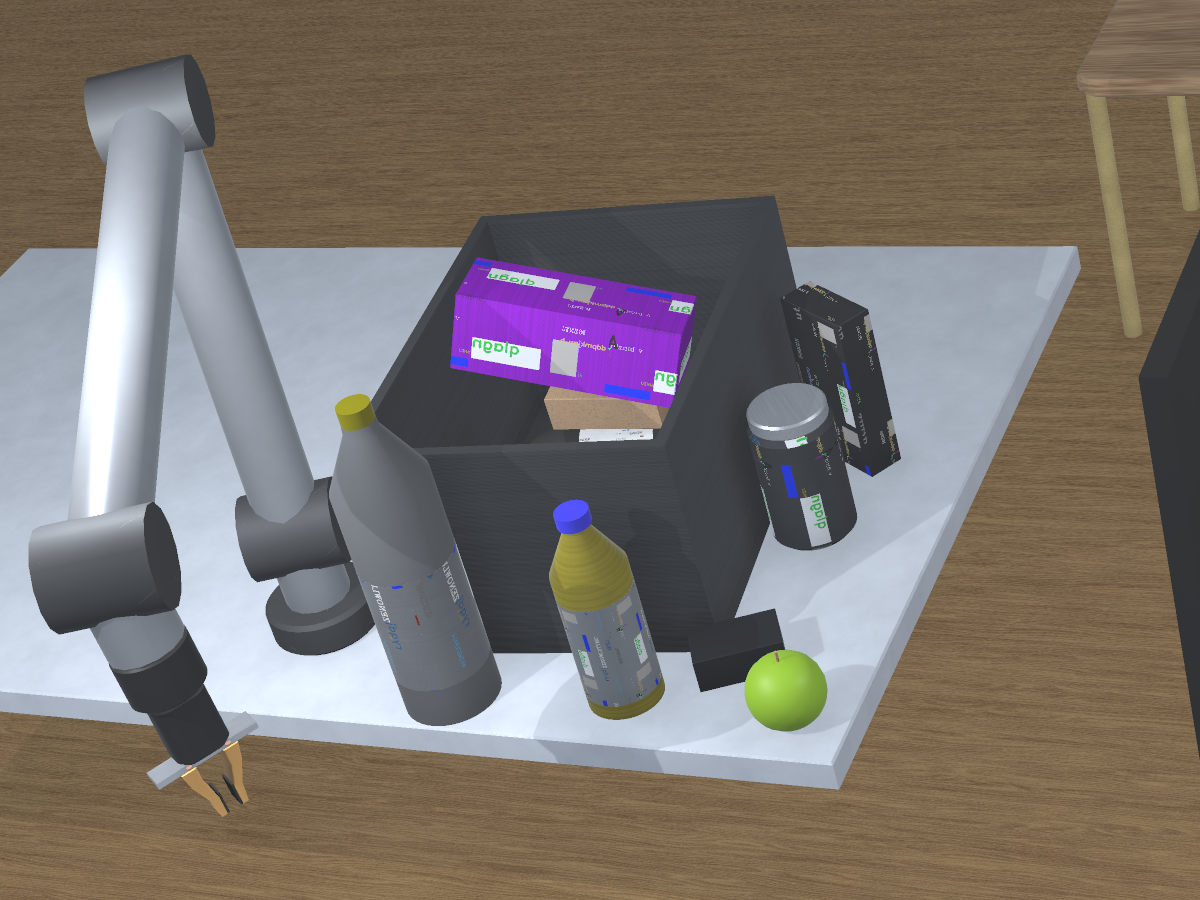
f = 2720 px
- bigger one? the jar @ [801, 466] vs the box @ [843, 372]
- The box.
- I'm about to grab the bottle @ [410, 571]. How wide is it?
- 0.09m.
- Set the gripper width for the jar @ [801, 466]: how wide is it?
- 0.08m.
